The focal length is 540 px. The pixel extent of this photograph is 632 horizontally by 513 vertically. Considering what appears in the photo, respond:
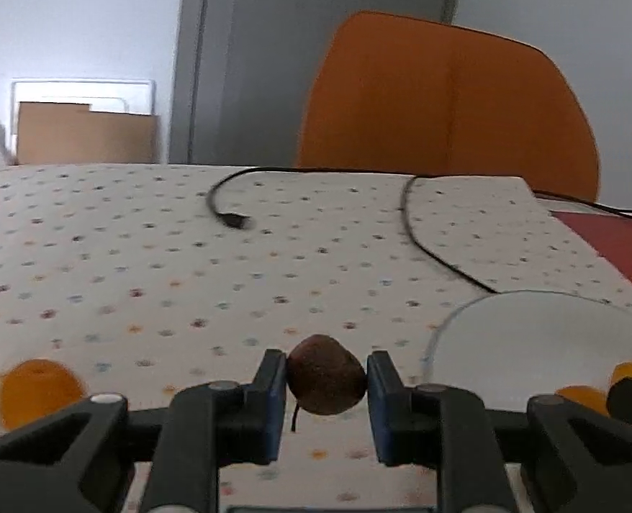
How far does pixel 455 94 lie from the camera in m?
0.745

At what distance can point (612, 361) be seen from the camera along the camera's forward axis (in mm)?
293

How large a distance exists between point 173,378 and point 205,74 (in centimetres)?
145.7

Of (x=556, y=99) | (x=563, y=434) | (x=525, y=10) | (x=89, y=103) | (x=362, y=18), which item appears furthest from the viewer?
(x=89, y=103)

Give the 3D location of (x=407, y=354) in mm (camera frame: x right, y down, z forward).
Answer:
(52, 56, 302)

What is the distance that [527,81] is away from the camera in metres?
0.745

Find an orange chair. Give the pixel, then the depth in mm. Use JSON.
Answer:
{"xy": [444, 109], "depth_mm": 740}

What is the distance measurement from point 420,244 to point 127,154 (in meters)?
1.347

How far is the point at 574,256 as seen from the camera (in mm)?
453

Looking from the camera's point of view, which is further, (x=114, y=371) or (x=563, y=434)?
(x=114, y=371)

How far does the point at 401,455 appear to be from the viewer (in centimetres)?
10.0

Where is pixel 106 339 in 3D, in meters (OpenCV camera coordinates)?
(-0.114, 0.045, 0.275)

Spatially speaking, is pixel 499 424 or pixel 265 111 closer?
pixel 499 424

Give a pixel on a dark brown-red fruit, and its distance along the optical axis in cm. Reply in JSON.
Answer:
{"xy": [325, 384], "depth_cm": 14.4}

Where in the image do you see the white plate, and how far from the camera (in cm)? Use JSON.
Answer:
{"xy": [538, 332], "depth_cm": 30.0}

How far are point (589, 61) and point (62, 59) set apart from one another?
1454 millimetres

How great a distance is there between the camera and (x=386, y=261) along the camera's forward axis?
39.1cm

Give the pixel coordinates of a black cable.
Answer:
(411, 234)

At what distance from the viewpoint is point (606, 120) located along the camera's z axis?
103.2cm

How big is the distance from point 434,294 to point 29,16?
1534 millimetres

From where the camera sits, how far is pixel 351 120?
661 mm
